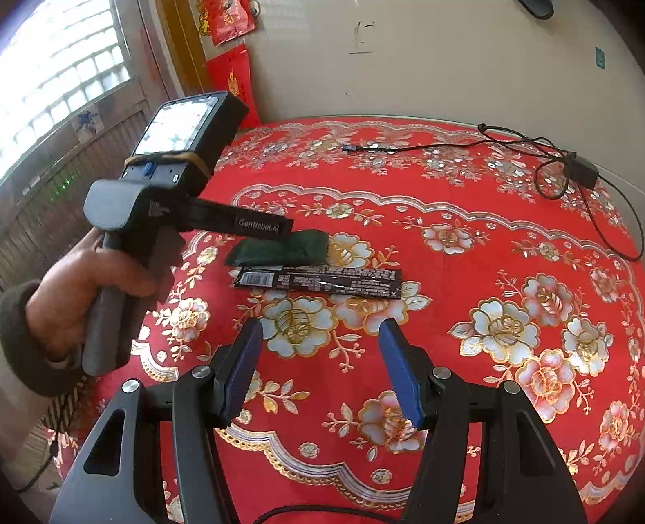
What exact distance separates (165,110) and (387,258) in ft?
0.74

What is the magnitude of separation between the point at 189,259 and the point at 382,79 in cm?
50.8

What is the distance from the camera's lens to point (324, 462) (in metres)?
0.12

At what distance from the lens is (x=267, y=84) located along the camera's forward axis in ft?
1.75

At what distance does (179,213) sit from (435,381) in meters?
0.14

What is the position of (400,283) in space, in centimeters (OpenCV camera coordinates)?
(6.1, 1.6, 19.0)

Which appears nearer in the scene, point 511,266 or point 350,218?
point 511,266

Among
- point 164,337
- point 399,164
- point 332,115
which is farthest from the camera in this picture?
point 332,115

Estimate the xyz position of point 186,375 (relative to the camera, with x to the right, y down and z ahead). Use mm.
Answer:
(-46, 38, 71)

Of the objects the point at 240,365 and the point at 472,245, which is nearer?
the point at 240,365

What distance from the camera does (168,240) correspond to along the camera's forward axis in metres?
0.12

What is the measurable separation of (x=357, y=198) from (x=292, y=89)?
1.483 feet

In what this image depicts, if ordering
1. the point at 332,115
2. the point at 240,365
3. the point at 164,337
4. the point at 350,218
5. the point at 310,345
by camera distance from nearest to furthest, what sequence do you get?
the point at 240,365
the point at 310,345
the point at 164,337
the point at 350,218
the point at 332,115

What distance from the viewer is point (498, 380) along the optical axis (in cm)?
12.4

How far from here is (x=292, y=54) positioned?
44.8cm

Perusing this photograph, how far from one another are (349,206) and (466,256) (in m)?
0.14

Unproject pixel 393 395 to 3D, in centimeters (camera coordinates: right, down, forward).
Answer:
(4.5, 8.4, 13.8)

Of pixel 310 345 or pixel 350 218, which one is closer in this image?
pixel 310 345

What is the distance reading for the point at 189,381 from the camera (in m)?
0.07

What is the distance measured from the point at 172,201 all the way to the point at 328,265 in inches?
5.48

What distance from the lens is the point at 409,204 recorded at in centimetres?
25.7

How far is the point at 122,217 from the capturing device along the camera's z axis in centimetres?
9.1

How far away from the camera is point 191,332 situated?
19.6cm
